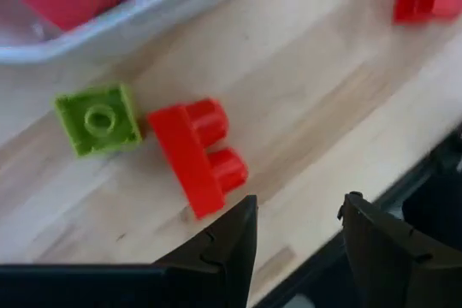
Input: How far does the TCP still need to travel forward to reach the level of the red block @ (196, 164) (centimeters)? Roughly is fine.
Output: 4 centimeters.
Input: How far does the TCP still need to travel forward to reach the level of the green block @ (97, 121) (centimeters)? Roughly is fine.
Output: 4 centimeters.
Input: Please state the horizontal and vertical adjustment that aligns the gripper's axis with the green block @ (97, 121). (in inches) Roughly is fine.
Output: 4 inches to the left and 1 inch up.
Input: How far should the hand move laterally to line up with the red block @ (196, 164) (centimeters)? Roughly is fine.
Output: 5 centimeters to the left.
